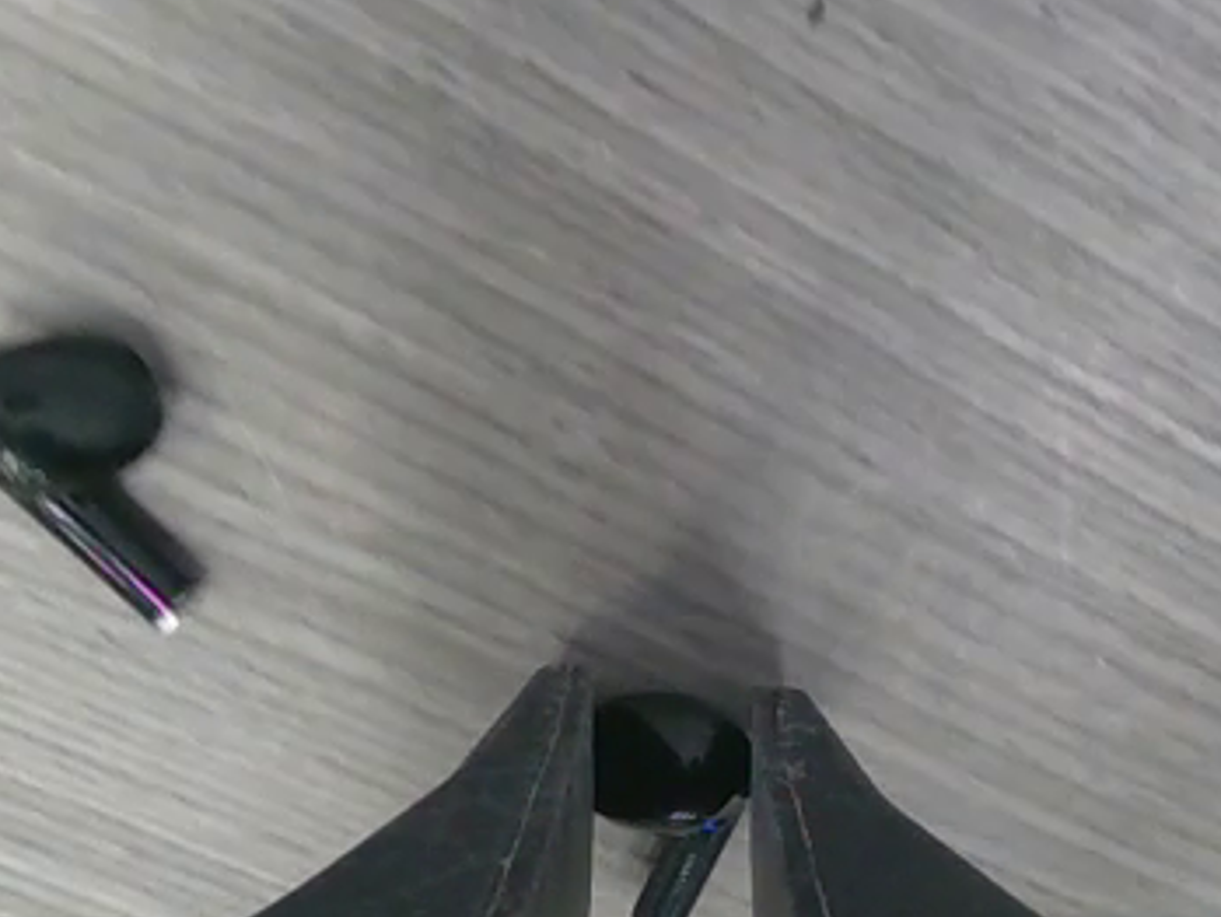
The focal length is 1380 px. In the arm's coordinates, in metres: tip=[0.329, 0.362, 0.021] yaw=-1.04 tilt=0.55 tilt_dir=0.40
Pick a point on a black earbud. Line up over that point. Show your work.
Black earbud: at (673, 764)
Going straight down, the gripper lands at: (668, 723)
Gap right in the picture ≈ 0.000 m
Gap up in the picture ≈ -0.004 m
Picture right, in the arm's axes = (cos(yaw), sin(yaw)) = (cos(-1.04), sin(-1.04)) = (0.506, -0.862)
Picture up, in the arm's axes = (-sin(yaw), cos(yaw)) = (0.862, 0.506)
Move = gap right × picture right + gap up × picture up = 0.000 × (0.506, -0.862) + (-0.004) × (0.862, 0.506) = (-0.003, -0.002) m
Target = tip + move = (0.329, 0.362) + (-0.003, -0.002) = (0.326, 0.360) m
Distance to move = √((-0.003)² + (-0.002)²) = 0.004 m
Already lined up (within 0.02 m)? 0.004 < 0.02, so yes
